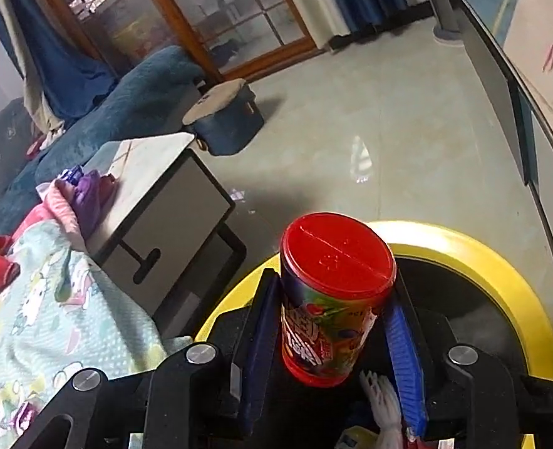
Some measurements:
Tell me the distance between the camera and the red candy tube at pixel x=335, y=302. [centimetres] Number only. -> 10.0
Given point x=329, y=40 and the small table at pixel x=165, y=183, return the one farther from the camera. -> point x=329, y=40
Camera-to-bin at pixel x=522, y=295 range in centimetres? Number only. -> 18.7
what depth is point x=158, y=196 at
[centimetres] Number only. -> 91.6
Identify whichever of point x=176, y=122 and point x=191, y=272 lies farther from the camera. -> point x=176, y=122
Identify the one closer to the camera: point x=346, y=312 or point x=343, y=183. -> point x=346, y=312
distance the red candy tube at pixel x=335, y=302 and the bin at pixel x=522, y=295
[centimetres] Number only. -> 15.4
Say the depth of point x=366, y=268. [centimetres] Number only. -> 10.3
